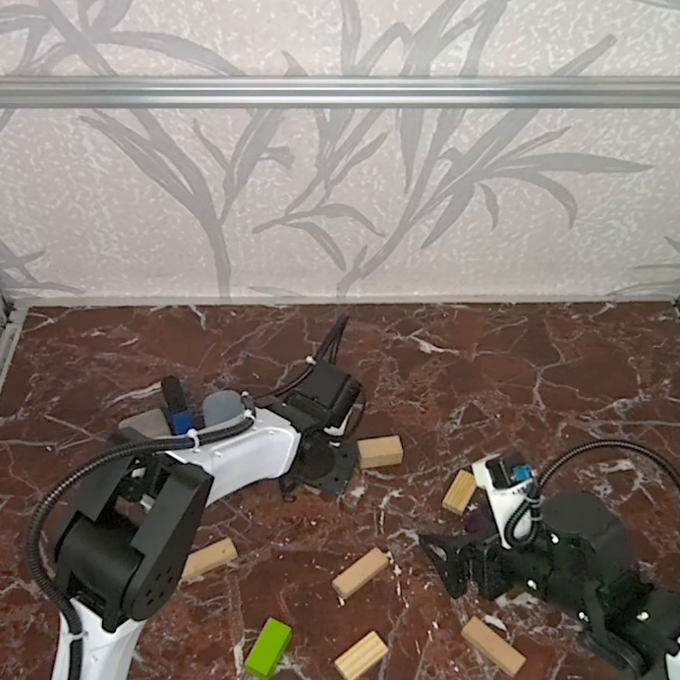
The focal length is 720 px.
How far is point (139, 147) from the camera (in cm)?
105.5
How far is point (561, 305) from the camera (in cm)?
125.2
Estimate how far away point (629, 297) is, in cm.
128.7
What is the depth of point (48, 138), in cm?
103.6
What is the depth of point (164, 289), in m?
1.272
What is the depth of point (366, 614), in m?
0.898
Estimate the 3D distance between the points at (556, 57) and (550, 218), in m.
0.275
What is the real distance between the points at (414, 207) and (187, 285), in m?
0.410
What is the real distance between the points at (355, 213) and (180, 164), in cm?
28.1
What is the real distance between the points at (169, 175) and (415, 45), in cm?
40.2
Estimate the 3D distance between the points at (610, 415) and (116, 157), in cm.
83.5
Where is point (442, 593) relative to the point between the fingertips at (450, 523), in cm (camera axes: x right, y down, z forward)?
0.4, 10.4, 7.6
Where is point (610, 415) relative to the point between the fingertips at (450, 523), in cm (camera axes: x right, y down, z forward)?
29.2, -10.8, 26.2
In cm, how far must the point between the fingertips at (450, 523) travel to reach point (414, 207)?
53.3
